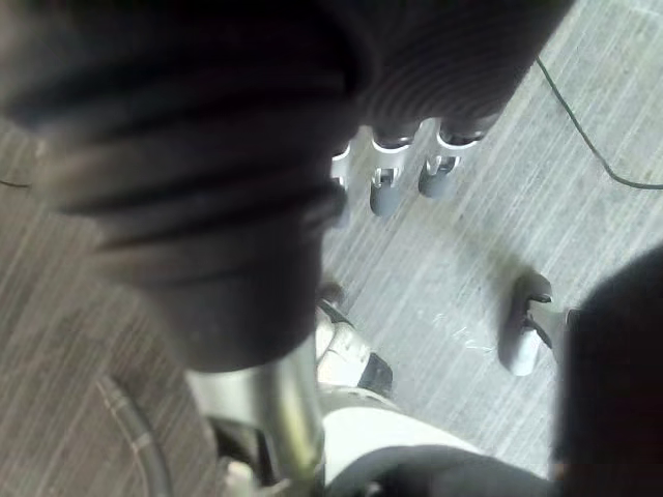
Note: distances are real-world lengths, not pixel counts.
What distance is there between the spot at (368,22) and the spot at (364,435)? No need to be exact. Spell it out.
Sixteen centimetres.
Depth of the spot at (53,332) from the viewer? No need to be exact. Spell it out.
Sixty-four centimetres.
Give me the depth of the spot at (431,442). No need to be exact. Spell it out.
Sixteen centimetres.
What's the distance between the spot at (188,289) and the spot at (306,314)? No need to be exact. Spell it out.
Three centimetres.
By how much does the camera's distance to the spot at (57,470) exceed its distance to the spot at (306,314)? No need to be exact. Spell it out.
Fifty-nine centimetres.
